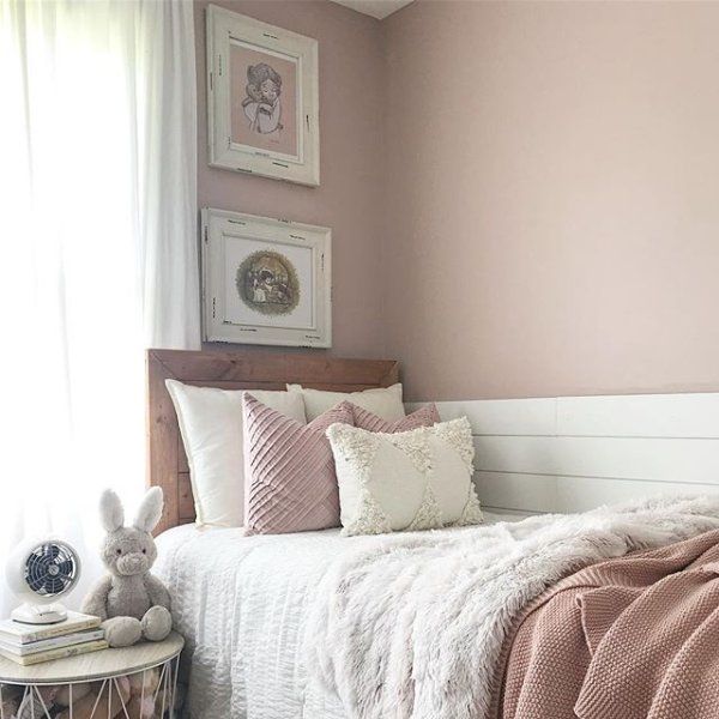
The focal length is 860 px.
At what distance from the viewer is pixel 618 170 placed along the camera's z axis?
2604 mm

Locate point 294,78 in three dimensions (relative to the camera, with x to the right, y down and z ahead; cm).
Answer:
(-24, -104, 318)

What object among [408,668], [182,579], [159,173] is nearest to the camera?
[408,668]

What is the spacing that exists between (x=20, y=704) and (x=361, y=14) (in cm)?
275

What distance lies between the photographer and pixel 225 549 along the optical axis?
2.25 metres

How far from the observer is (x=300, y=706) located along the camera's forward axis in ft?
6.00

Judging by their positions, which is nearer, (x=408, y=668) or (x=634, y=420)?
(x=408, y=668)

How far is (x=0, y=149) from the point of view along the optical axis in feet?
8.05

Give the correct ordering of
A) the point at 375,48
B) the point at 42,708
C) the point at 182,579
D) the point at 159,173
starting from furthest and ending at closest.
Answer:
the point at 375,48, the point at 159,173, the point at 182,579, the point at 42,708

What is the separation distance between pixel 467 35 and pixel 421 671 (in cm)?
244

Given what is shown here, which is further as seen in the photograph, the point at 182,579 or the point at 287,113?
the point at 287,113

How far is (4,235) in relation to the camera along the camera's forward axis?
2.44 m

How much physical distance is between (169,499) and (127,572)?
47 cm

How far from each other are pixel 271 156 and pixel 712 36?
1492 millimetres

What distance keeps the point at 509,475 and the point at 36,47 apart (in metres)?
1.99

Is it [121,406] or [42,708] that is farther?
[121,406]

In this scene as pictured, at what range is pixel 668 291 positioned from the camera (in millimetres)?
2463

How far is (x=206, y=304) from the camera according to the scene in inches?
115

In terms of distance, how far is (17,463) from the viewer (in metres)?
2.41

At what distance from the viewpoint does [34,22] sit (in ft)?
8.32

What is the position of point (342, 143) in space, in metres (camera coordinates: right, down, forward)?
(-0.07, -0.85, 3.36)

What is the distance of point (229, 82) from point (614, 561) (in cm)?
223

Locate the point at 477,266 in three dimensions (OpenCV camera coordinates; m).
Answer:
(0.42, -0.33, 3.07)
